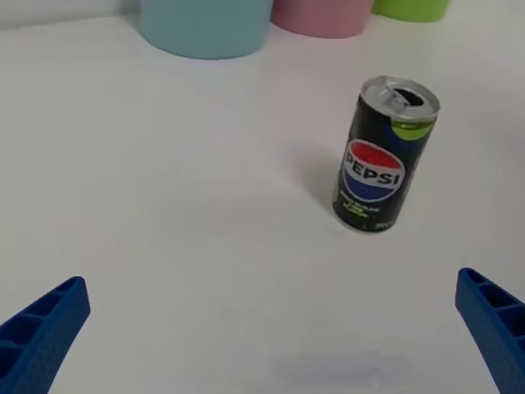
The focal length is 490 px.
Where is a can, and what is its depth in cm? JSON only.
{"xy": [390, 128], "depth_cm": 30.6}
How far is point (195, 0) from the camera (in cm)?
49.8
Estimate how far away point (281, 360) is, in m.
0.27
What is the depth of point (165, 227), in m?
0.34
